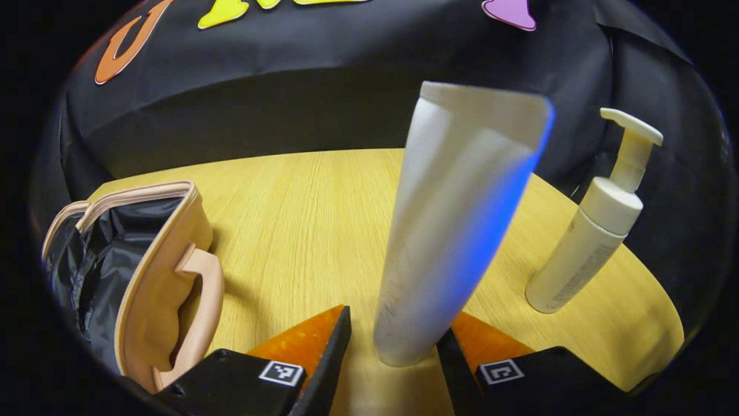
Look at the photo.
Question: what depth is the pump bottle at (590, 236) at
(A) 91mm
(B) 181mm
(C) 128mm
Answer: A

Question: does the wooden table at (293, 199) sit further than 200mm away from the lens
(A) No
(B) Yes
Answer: B

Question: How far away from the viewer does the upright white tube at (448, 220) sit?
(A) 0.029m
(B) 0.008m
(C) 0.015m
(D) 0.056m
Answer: D

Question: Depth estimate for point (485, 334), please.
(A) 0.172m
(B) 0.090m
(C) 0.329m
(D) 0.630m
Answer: B

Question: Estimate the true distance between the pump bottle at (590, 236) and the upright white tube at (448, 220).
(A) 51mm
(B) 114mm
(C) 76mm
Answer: B

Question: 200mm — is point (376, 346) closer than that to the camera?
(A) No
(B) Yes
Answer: B

